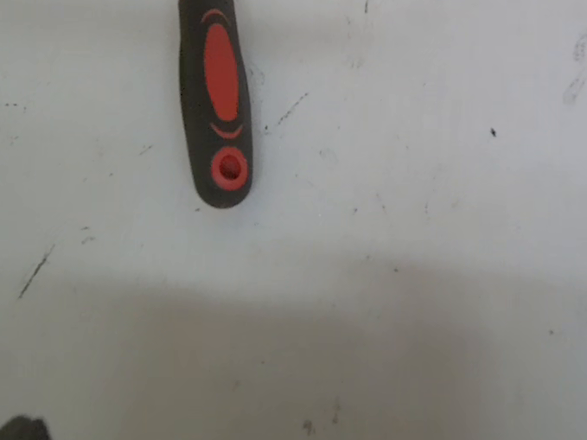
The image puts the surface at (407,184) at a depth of 6.4 in.
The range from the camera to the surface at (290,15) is 7.5 in.
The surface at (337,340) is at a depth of 5.9 in.
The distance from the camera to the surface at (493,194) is 6.3 in.
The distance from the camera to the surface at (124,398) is 6.0 in.
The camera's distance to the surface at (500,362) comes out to 5.7 in.
